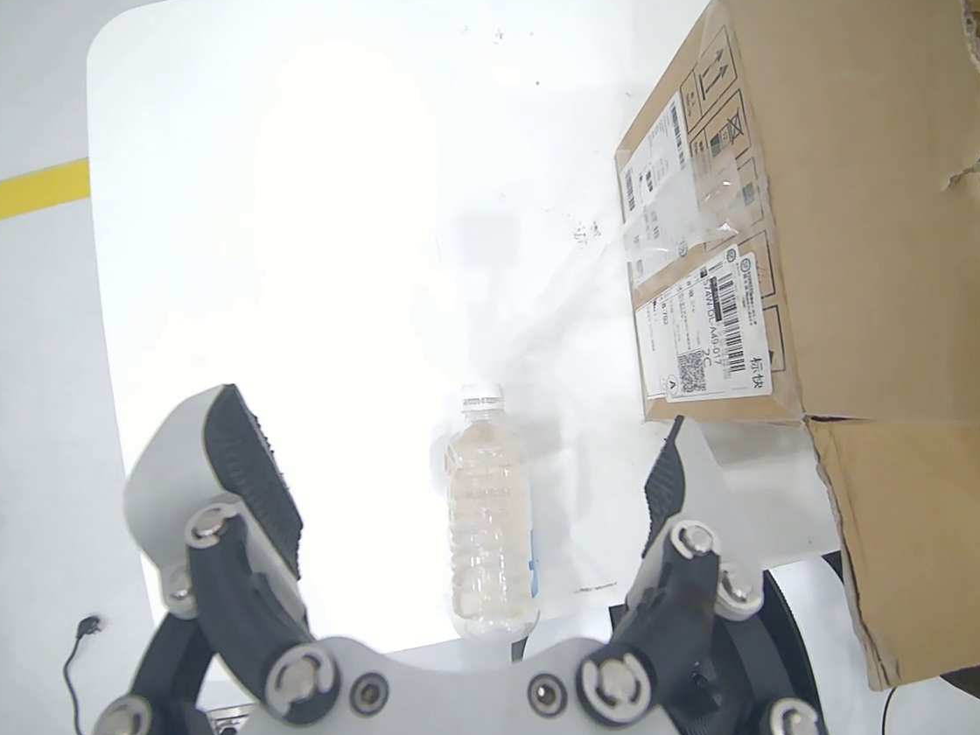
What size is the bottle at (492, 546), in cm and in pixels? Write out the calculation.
Physical span ≈ 17.2 cm
Opposite edges: (486, 383), (496, 639)
Span in the image = sqrt((496 - 486)^2 + (639 - 383)^2) = 256 px
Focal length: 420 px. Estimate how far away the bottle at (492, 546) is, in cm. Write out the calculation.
Depth = focal length * physical span / span in the image = 420 * 17.2 / 256 = 28.2 cm
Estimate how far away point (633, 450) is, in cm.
35.3
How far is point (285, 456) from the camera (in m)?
0.338
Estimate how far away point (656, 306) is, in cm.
30.6
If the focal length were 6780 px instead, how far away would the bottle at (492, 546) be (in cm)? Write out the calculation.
Depth = focal length * physical span / span in the image = 6780 * 17.2 / 256 = 455.5 cm
